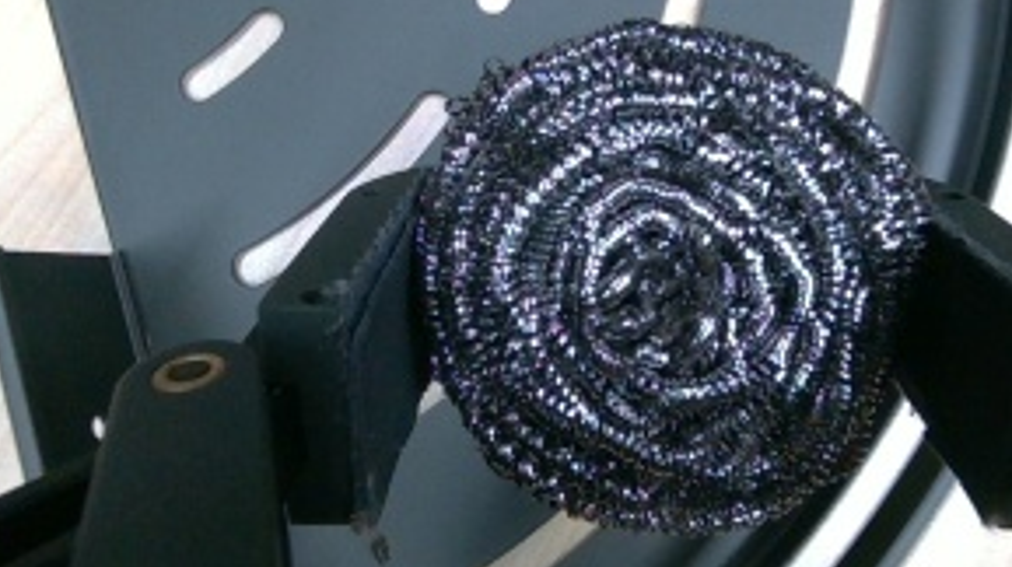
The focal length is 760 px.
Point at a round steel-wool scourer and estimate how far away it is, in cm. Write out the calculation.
Position in the image: (674, 208)
Endpoints: (611, 524), (709, 33)
Apparent size = √((709 − 611)² + (524 − 33)²) = 501 px
Actual size ≈ 5.5 cm
Depth = focal length × actual size / apparent size = 760 × 5.5 / 501 = 8.3 cm
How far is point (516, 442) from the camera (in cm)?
8.3
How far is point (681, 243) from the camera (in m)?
0.080
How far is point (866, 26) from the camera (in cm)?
16.8
